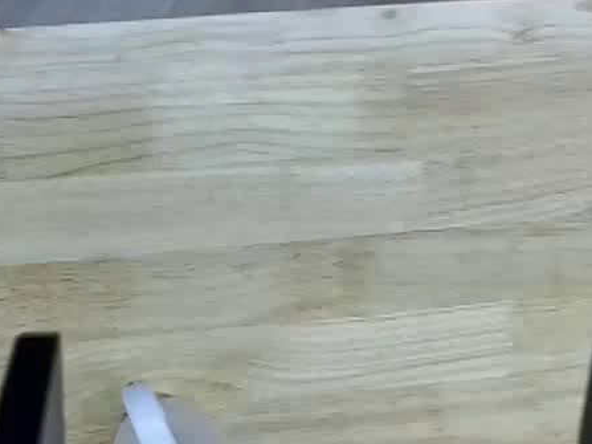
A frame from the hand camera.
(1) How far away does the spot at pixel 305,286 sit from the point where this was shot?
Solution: 0.614m.
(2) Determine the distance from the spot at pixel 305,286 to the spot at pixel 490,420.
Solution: 0.161m.
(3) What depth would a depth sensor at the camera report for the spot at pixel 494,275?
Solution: 0.647m.
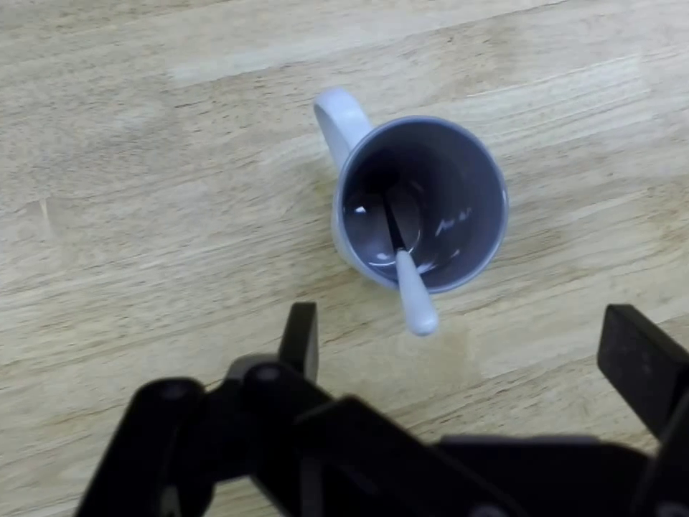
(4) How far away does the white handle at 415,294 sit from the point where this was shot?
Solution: 0.221m.
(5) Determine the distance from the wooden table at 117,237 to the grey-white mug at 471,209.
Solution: 0.232m.
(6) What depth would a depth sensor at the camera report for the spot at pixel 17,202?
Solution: 0.349m.
